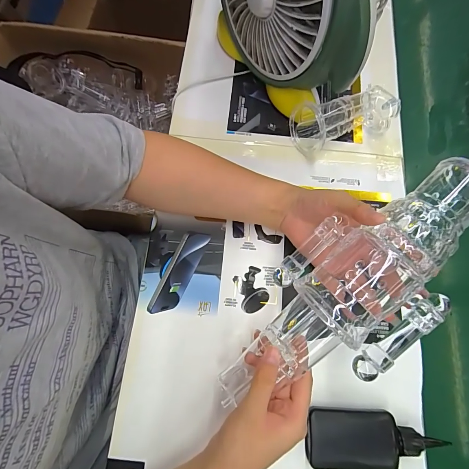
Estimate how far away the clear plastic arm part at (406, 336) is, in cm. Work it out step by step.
Edges: (355, 374), (445, 295)
Actual size ≈ 10.1 cm
Size in pixels = √((445 - 355)² + (374 - 295)²) = 120 px
Focal length ≈ 300 px
Depth = focal length · actual size / size in pixels = 300 · 10.1 / 120 = 25.2 cm
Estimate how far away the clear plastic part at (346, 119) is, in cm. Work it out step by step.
Edges: (291, 138), (399, 99)
Actual size ≈ 15.5 cm
Size in pixels = √((399 - 291)² + (138 - 99)²) = 115 px
Depth = focal length · actual size / size in pixels = 300 · 15.5 / 115 = 40.4 cm
